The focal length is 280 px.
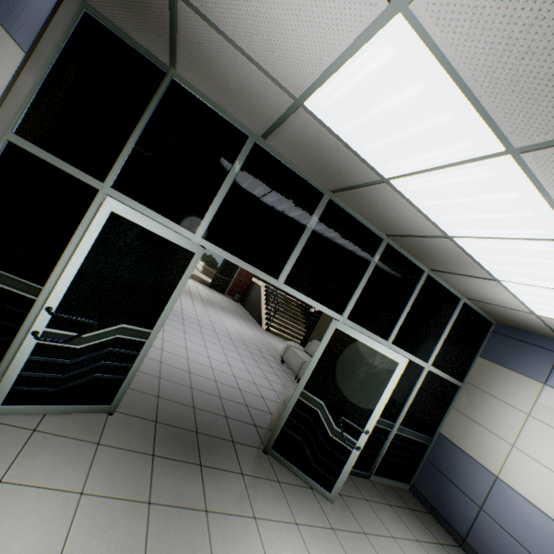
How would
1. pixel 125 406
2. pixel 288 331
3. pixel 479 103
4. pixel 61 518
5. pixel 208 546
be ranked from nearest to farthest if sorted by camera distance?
pixel 479 103 < pixel 61 518 < pixel 208 546 < pixel 125 406 < pixel 288 331

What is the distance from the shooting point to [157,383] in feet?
12.7

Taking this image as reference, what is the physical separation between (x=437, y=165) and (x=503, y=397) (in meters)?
4.29

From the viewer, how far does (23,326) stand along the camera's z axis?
249 centimetres

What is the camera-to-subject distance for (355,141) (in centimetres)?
218

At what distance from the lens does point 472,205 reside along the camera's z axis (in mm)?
2184

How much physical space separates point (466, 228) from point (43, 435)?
4.05 m

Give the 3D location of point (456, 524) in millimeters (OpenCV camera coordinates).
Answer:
(2649, 3645, 4086)

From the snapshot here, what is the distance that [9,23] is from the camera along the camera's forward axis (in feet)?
5.92

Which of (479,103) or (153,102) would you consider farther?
(153,102)

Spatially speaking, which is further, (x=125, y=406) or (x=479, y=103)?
(x=125, y=406)

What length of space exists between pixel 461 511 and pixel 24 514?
17.4 feet

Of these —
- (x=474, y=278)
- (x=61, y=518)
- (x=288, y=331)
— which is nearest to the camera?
(x=61, y=518)

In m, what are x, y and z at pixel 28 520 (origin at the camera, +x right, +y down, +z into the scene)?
(-1.53, 1.50, 1.70)

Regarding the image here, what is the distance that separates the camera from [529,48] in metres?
1.09

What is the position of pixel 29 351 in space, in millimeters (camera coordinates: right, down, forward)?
(-1983, 601, 2223)

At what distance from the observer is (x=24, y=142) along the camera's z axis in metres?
2.29

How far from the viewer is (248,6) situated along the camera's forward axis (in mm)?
1547

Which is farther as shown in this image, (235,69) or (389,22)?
(235,69)

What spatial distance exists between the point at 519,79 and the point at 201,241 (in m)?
2.56

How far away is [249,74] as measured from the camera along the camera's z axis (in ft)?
6.81

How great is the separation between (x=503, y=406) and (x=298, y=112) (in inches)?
201

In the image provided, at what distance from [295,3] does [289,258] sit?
2241mm
